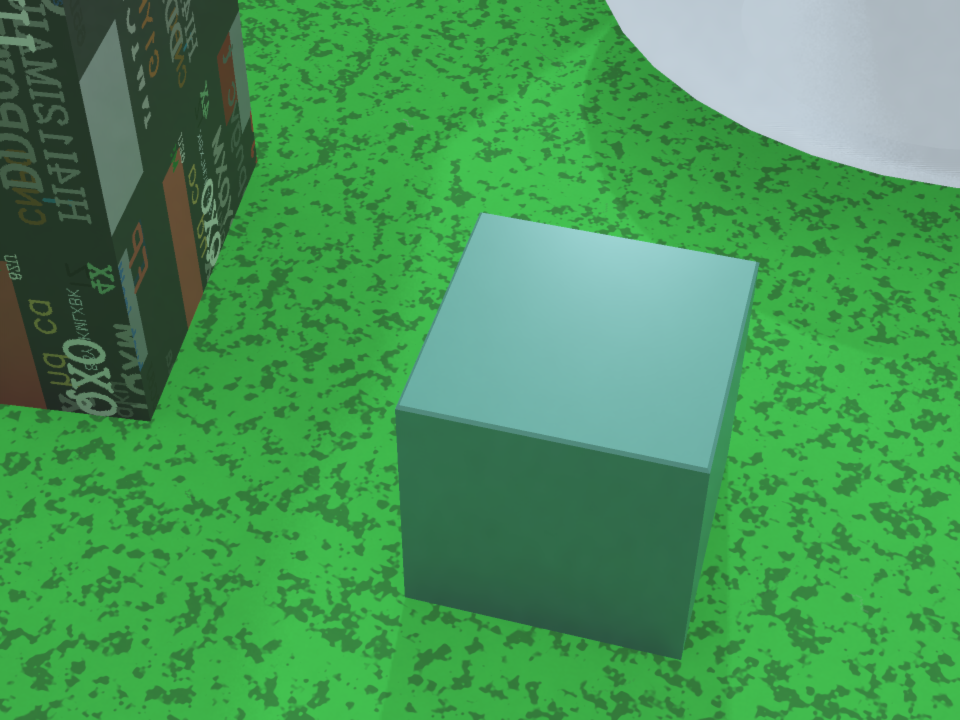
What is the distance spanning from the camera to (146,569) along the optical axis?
11.99 inches

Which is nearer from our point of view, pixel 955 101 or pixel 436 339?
pixel 436 339

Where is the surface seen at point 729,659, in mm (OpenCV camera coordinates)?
(45, 54, 290)

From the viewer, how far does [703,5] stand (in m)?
0.425

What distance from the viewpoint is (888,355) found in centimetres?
34.5

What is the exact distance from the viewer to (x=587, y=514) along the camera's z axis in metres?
0.269

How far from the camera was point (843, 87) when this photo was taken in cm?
40.7

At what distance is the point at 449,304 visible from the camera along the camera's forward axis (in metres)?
0.280

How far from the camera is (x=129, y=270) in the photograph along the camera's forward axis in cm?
30.7

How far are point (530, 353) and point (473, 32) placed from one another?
0.182m

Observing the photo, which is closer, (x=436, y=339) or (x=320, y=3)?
(x=436, y=339)

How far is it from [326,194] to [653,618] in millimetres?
147

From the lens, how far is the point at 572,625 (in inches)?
11.46

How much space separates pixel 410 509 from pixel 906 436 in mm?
110

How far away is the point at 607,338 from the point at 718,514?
0.189 ft

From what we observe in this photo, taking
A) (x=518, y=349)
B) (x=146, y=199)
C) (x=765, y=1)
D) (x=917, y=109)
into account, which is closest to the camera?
(x=518, y=349)

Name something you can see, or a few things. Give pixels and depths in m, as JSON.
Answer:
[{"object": "block", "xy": [572, 431], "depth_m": 0.259}]

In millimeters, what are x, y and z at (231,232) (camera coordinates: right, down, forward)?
(-57, -29, 374)
